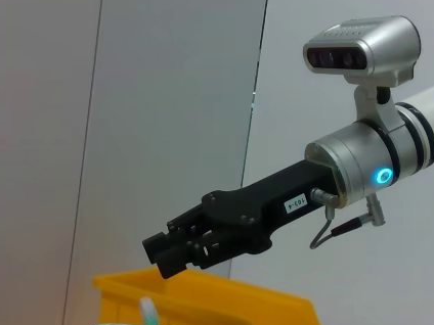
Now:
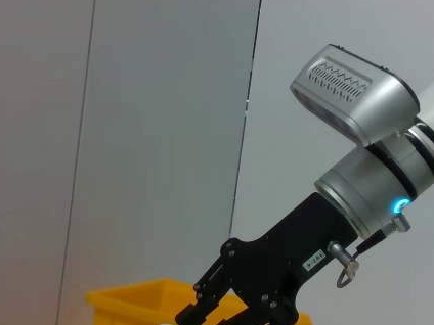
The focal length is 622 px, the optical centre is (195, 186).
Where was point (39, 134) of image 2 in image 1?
[47, 122]
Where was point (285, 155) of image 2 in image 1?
[290, 146]
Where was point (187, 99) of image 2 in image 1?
[193, 89]
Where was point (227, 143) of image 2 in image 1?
[233, 133]
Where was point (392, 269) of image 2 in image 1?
[396, 258]
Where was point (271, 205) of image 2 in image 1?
hidden
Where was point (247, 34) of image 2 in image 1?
[253, 25]
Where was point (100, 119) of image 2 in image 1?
[107, 108]
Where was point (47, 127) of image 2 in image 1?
[55, 115]
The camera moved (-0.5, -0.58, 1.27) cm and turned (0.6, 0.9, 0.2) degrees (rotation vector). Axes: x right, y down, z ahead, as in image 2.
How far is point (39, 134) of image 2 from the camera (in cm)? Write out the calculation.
In image 1: (47, 122)
Lens distortion: small
Without the rotation = (47, 122) rotated by (-0.6, -0.9, -0.2) degrees = (37, 129)
Shift in y = 129 − 134 = -5 px, too small to triangulate
Estimated depth ≈ 59.4 cm
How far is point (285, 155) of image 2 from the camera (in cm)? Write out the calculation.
In image 1: (290, 146)
Lens distortion: small
Without the rotation = (290, 146) rotated by (-0.6, -0.9, -0.2) degrees = (280, 152)
Shift in x = 280 − 285 = -5 px, too small to triangulate
Estimated depth ≈ 97.0 cm
